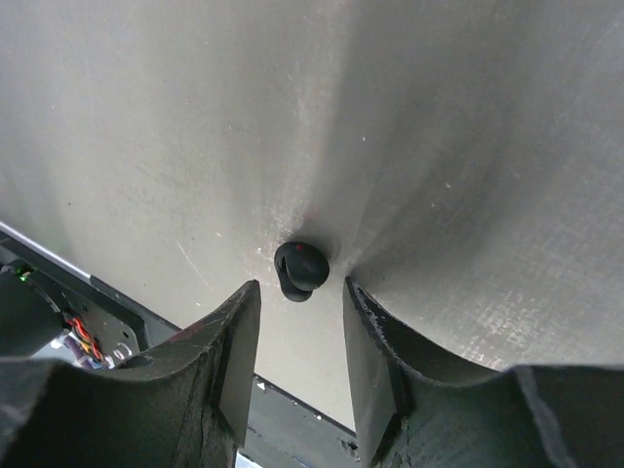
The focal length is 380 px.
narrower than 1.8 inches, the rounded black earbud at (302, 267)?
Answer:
yep
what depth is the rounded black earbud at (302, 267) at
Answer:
It's about 14.1 centimetres away.
